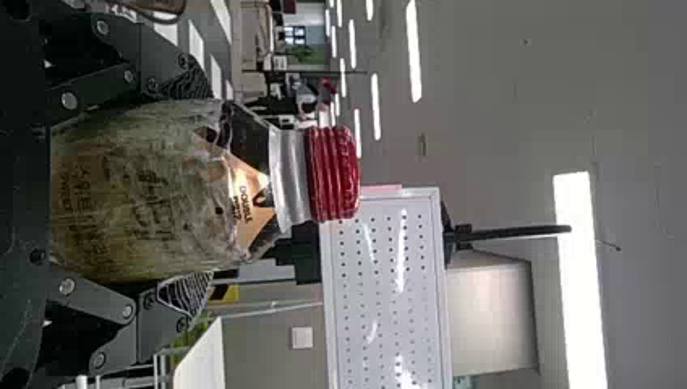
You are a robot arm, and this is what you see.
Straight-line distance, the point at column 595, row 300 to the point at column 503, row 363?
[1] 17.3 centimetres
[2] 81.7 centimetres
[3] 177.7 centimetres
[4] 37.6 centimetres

2

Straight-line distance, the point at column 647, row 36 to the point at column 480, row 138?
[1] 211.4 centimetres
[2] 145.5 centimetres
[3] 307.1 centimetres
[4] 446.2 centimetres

2

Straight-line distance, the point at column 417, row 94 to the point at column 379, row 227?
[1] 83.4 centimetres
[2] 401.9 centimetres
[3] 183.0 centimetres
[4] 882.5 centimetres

2

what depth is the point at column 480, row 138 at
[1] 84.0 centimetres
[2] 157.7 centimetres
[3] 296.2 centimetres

3

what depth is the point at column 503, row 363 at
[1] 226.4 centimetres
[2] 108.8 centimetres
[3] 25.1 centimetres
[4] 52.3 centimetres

1

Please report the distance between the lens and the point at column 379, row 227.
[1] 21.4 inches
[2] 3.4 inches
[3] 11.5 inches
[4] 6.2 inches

1

